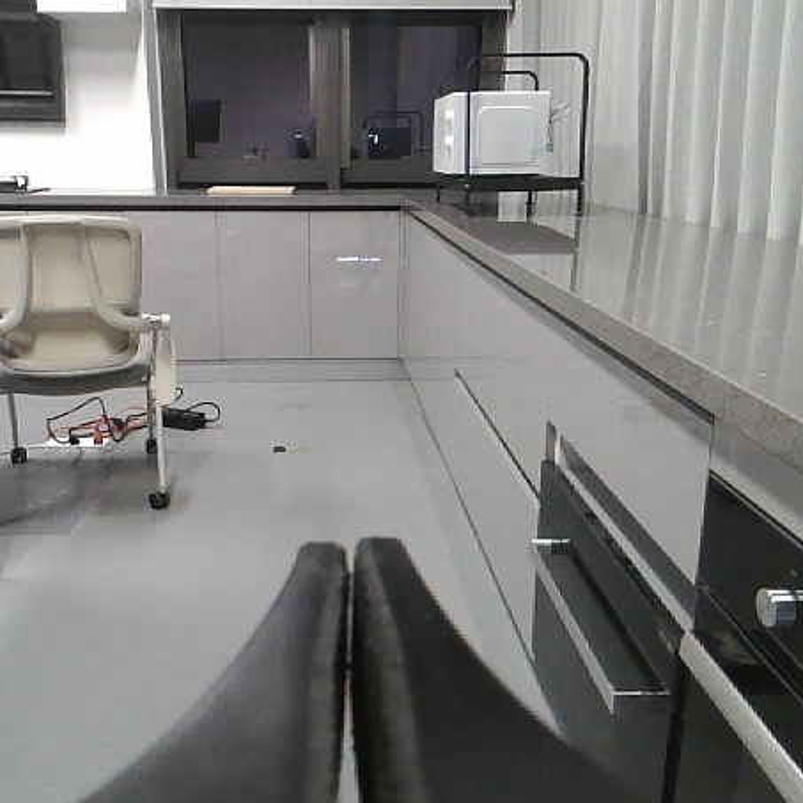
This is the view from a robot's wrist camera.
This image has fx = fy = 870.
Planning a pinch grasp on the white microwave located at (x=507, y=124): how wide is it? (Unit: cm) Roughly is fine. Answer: 25 cm
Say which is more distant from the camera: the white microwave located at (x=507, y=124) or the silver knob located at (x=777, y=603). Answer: the white microwave
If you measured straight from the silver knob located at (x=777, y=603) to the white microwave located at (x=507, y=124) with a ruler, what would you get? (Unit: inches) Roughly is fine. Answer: 87 in
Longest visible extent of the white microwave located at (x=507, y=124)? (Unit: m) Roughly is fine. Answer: 0.37 m
